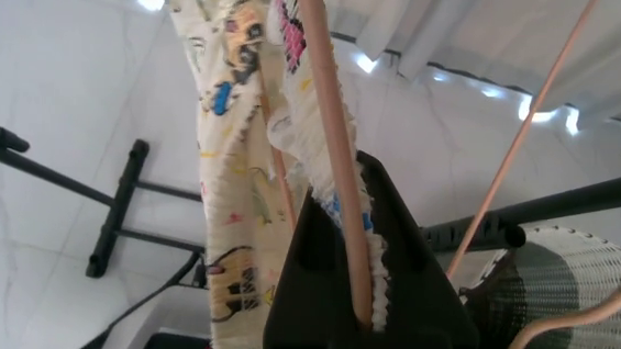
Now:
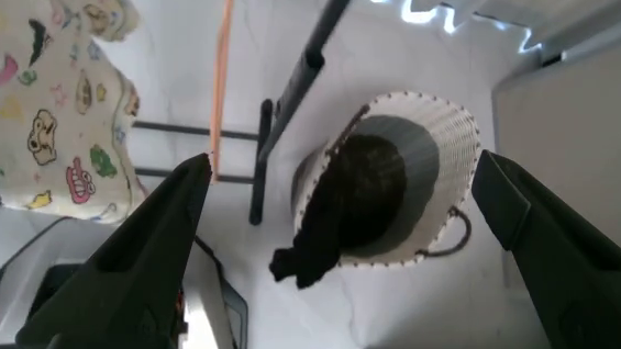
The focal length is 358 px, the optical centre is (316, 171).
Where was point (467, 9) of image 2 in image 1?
[598, 113]
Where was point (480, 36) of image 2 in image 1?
[607, 139]
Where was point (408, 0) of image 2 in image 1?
[527, 98]
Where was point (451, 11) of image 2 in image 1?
[574, 112]
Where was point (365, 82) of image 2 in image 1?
[476, 183]
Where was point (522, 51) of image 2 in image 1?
out of view
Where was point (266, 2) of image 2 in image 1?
[378, 93]
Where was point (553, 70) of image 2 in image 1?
out of view
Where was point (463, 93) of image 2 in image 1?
hidden
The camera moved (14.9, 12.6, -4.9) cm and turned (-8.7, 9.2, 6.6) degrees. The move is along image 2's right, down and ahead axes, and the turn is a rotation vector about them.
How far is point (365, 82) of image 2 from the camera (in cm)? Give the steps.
Same point in image 1: (476, 183)
Lens distortion: small
Corrected for the turn = (476, 183) rotated by (8.7, -9.2, -6.6) degrees = (410, 115)
Shift in x = 410 - 365 = 45 px
Pixels from centre = 410 - 316 = 94 px
Depth = (focal length * move right - pixels from centre * move ahead) / shift = (358 * 14.9 - 94 * (-4.9)) / 45 = (5334.2 - (-460.6)) / 45 = 5794.8 / 45 = 128.8 cm
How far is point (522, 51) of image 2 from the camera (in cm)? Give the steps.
Same point in image 1: out of view, so can't triangulate
Depth by eye: about 149.1 cm
